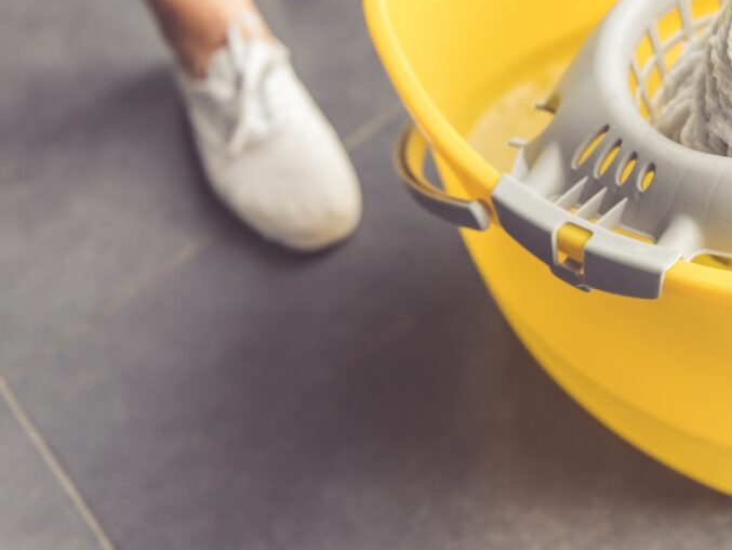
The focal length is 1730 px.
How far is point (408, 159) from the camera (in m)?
0.932
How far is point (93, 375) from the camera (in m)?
1.056
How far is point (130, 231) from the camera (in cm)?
112.7
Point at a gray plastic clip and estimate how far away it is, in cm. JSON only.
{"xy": [600, 247], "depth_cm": 78.8}
